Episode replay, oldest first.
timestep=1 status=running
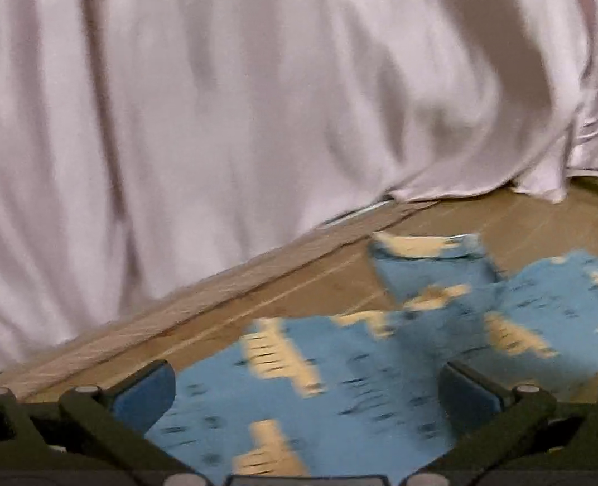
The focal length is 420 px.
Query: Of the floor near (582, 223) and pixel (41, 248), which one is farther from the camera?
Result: The floor near (582, 223).
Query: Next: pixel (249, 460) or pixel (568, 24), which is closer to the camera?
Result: Pixel (249, 460) is closest.
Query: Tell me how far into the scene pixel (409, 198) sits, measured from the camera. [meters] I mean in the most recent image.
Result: 0.625 metres or so.
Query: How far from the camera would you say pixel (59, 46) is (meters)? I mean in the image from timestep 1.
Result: Close to 0.267 metres.
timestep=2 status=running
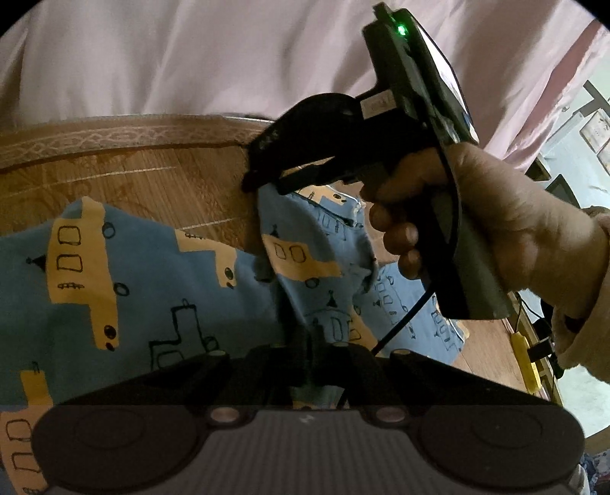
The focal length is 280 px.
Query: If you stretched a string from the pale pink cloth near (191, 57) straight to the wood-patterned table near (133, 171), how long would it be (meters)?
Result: Best guess: 0.119 metres.
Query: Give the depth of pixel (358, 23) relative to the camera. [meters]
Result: Looks like 0.247 metres.
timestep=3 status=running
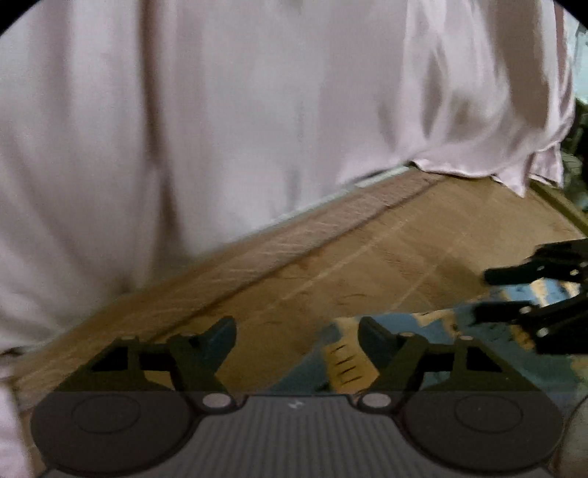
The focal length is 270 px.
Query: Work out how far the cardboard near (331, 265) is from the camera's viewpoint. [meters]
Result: Close to 0.273 metres.
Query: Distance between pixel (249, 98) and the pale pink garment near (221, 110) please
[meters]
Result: The distance is about 0.026 metres.
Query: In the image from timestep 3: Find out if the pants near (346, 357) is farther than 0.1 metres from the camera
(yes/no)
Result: yes
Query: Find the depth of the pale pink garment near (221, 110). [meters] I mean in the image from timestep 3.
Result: Somewhere near 0.183 metres.
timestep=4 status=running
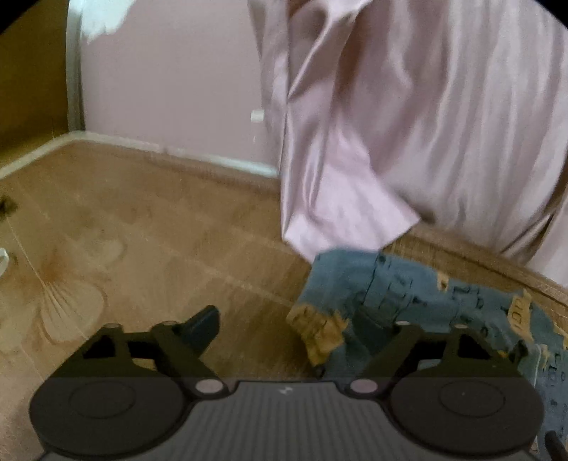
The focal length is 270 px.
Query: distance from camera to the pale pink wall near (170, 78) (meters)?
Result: It's about 0.368 metres away.
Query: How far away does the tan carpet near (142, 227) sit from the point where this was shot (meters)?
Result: Maybe 0.286 metres.
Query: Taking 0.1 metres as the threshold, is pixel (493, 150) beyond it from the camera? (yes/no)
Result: yes
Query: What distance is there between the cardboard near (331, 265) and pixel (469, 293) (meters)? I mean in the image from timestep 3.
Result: Just about 0.162 metres.
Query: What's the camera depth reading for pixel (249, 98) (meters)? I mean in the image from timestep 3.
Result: 0.191 metres or so.
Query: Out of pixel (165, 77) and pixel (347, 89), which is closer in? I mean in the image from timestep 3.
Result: Going with pixel (165, 77).
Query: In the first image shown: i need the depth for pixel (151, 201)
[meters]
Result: 0.372 metres.
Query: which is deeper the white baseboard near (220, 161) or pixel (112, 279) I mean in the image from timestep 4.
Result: The white baseboard near (220, 161).
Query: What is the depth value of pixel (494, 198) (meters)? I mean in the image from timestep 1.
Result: The depth is 0.651 metres.
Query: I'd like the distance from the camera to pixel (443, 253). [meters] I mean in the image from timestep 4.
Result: It's about 0.317 metres away.
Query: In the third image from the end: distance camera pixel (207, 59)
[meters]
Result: About 0.205 metres from the camera.
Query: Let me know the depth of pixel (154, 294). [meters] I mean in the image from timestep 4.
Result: Looks like 0.220 metres.
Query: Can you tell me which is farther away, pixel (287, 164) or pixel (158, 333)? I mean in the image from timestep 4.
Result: Pixel (287, 164) is more distant.
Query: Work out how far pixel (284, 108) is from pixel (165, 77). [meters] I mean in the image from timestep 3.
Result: approx 0.110 metres
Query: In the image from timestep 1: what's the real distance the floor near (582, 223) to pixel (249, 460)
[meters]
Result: Looks like 0.608 metres.
